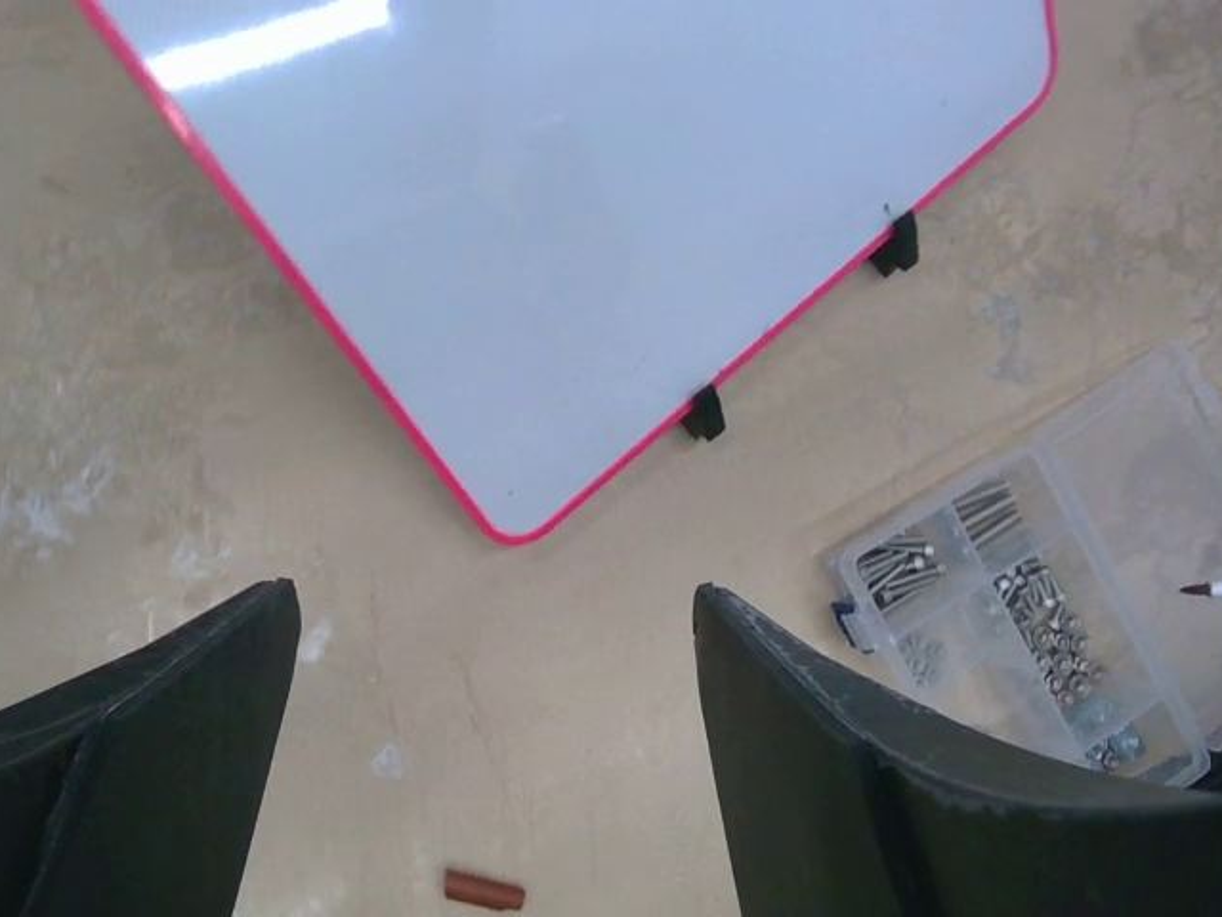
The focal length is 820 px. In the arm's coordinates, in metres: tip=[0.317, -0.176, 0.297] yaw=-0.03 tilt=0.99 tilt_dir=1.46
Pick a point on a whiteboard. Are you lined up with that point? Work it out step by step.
Whiteboard: at (560, 190)
Where the gripper would land, going straight down: (445, 587)
Error right in the picture ≈ 0.042 m
Error up in the picture ≈ 0.167 m
Picture right, in the arm's axes = (cos(yaw), sin(yaw)) = (cos(-0.03), sin(-0.03)) = (1.000, -0.030)
Picture up, in the arm's axes = (-sin(yaw), cos(yaw)) = (0.030, 1.000)
Move = error right * picture right + error up * picture up = 0.042 * (1.000, -0.030) + 0.167 * (0.030, 1.000) = (0.047, 0.166) m
Target = tip + move = (0.317, -0.176) + (0.047, 0.166) = (0.364, -0.010) m
Length of the move = sqrt(0.047^2 + 0.166^2) = 0.173 m
Lined up (within 0.02 m)? 0.173 >= 0.02, so no
